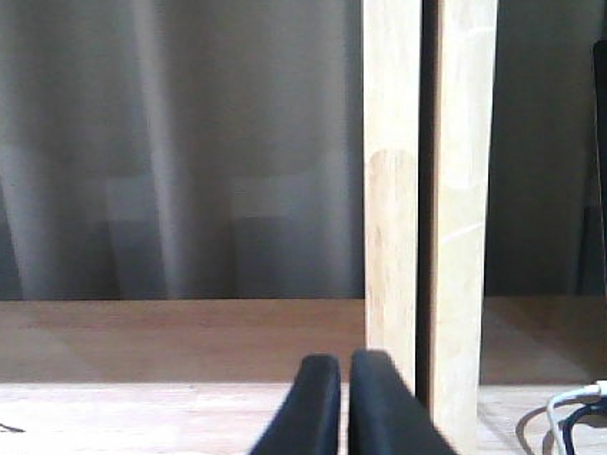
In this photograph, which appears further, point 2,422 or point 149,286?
point 149,286

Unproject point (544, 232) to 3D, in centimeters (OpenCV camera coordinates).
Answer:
(20.9, 0.5, 60.5)

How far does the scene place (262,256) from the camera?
644 mm

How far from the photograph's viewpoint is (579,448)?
388 millimetres

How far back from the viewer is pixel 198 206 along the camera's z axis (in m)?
0.63

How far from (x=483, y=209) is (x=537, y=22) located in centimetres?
37.6

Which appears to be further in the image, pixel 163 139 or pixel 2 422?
pixel 163 139

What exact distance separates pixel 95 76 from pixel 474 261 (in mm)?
447

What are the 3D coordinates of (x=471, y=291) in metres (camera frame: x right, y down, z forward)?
(0.060, 0.023, 0.251)

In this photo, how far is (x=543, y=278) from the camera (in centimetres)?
61.7

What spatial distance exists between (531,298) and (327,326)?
0.17 metres

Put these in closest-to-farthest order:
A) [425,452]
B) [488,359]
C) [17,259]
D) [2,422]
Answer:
[425,452] < [2,422] < [488,359] < [17,259]

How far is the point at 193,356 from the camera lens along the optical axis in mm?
505

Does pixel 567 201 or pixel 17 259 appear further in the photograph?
pixel 17 259

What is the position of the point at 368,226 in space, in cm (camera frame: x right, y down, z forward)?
(2.3, 0.0, 24.8)

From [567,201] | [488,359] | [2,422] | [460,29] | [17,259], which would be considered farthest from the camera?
[17,259]

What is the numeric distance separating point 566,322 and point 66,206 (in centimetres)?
43.1

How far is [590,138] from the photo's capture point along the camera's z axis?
1.896 ft

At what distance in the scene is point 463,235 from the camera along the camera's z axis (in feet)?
0.80

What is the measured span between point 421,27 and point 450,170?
4.9 cm

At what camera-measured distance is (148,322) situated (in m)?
0.56

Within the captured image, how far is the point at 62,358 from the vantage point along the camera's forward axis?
51.5 cm

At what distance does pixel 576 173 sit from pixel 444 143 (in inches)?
15.70
